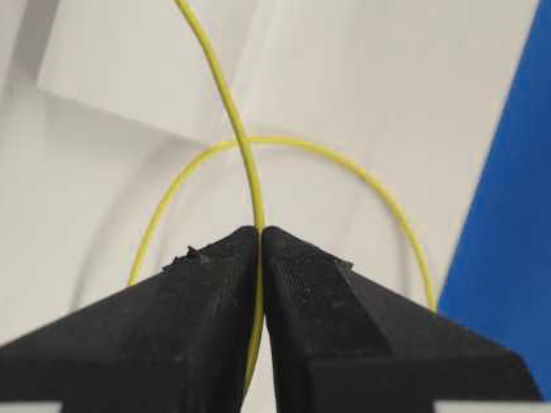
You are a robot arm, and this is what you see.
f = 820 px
* **the surface at column 219, row 279 camera distance:** 11.2 centimeters
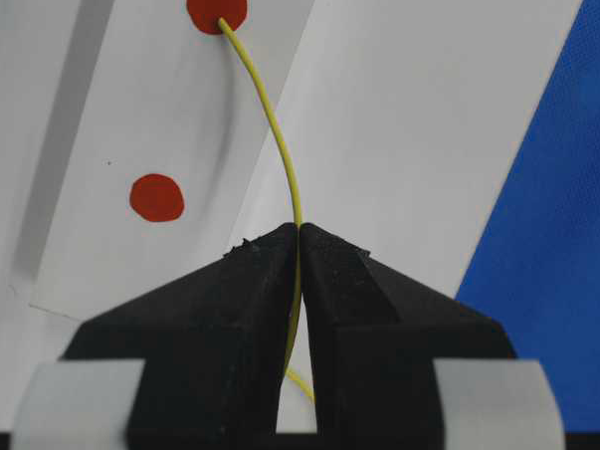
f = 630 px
* **the surface at column 65, row 104 camera distance:** 20.3 centimeters
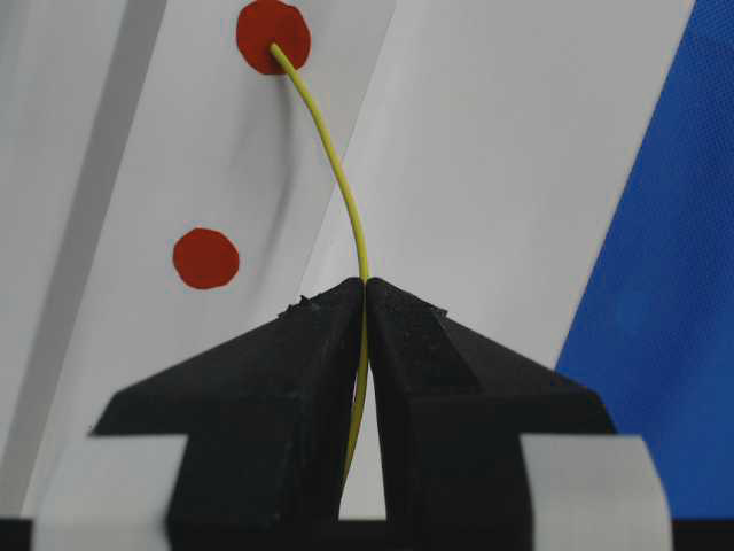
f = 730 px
* **the surface at column 272, row 144 camera distance:** 18.5 centimeters
